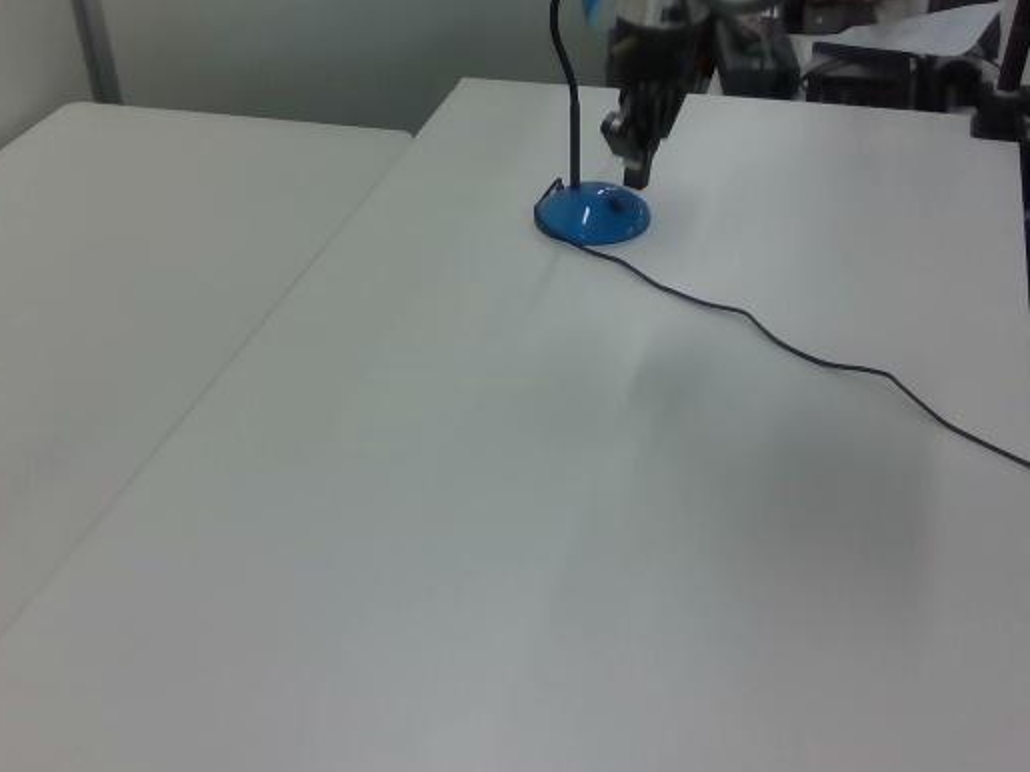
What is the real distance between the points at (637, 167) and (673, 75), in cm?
11.0
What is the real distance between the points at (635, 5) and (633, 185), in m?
0.196
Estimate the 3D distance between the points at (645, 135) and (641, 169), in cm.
4.4
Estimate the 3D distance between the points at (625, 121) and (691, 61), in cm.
7.8
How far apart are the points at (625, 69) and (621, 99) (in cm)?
2.8
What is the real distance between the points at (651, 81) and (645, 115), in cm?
4.3
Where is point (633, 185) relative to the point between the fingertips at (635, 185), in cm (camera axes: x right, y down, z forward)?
-0.5, 0.3, -1.5
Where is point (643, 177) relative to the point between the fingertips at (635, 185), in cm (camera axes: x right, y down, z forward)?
0.4, -0.4, -1.9
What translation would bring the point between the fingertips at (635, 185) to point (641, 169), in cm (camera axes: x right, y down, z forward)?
0.1, -1.1, -2.4
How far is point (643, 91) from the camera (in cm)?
112.7
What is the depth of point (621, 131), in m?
1.130
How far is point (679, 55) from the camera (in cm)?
110.1
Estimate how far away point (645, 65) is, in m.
1.105
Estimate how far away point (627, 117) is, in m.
1.137
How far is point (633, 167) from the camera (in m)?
1.201
